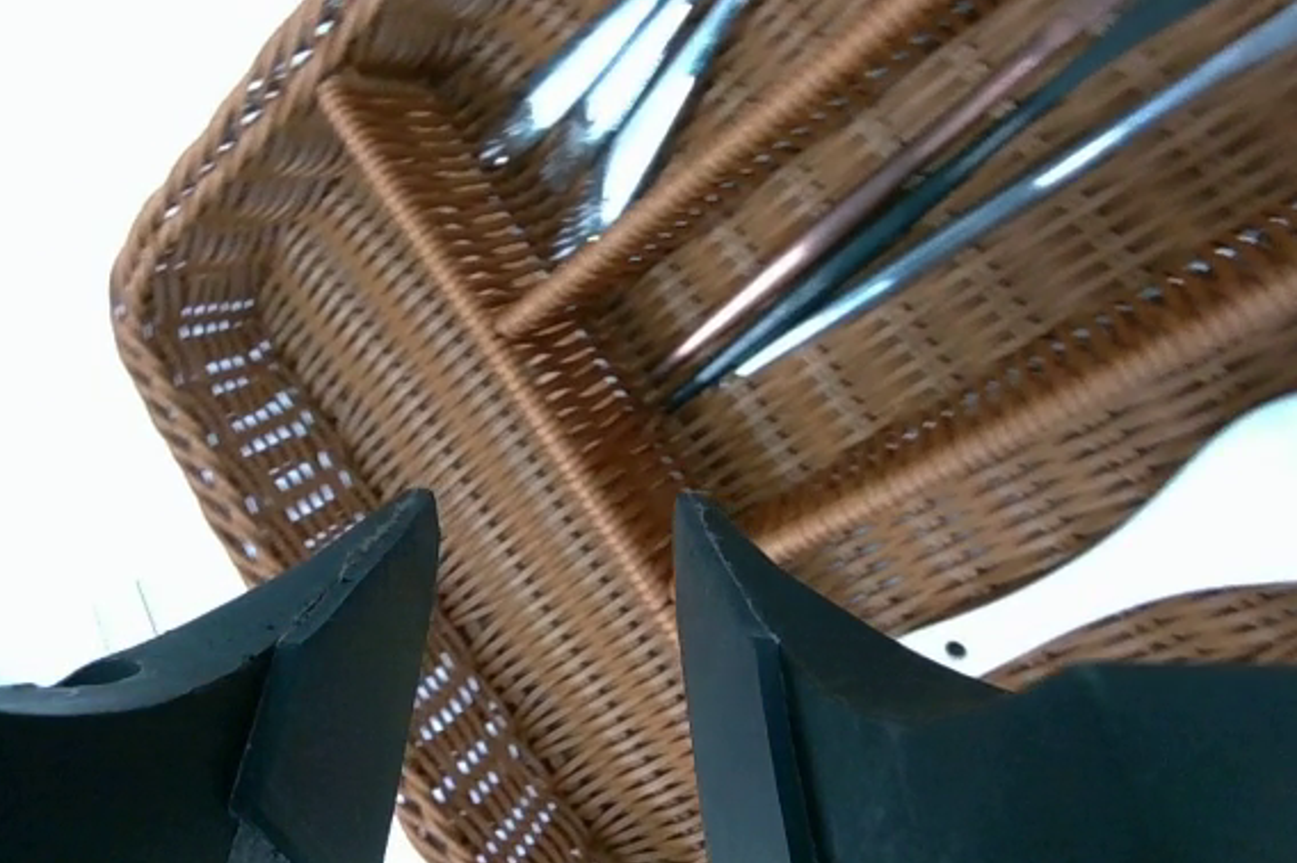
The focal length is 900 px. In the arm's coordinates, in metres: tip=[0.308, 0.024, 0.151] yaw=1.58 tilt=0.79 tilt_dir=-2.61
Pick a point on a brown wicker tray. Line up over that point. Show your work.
Brown wicker tray: at (270, 380)
Going straight down, the gripper lands at: (770, 379)
Error right in the image ≈ -0.178 m
Error up in the image ≈ -0.012 m
Image right, in the arm's axes = (cos(yaw), sin(yaw)) = (cos(1.58), sin(1.58)) = (-0.009, 1.000)
Image up, in the arm's axes = (-sin(yaw), cos(yaw)) = (-1.000, -0.009)
Move = error right * image right + error up * image up = -0.178 * (-0.009, 1.000) + (-0.012) * (-1.000, -0.009) = (0.014, -0.178) m
Goal = tip + move = (0.308, 0.024) + (0.014, -0.178) = (0.322, -0.154) m
Length of the move = sqrt(0.014^2 + (-0.178)^2) = 0.179 m
Lined up already (within 0.02 m)? 0.179 >= 0.02, so no
